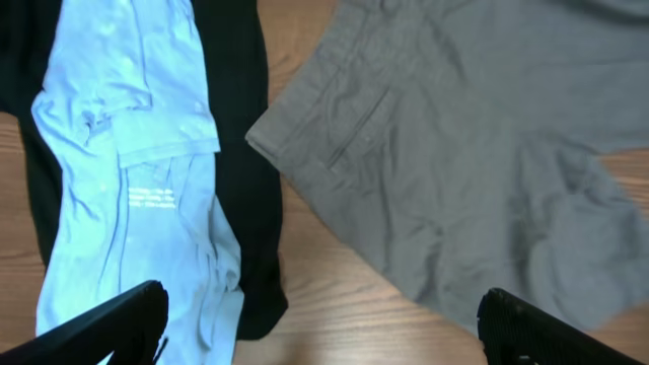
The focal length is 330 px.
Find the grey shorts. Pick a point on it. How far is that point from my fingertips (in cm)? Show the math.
Where the fingertips would meet: at (322, 300), depth: about 9.5 cm
Grey shorts: at (436, 130), depth: about 41.8 cm
Forward = object depth - fingertip depth = 41.8 - 9.5 = 32.3 cm
Right of the fingertips: about 14.2 cm
Down from the fingertips: about -10.2 cm
Total distance = sqrt(forward^2 + right^2 + down^2) = sqrt(32.3^2 + 14.2^2 + (-10.2)^2) = 36.7 cm
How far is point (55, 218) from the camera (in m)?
0.411
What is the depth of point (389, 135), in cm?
41.9
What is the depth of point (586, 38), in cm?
41.4
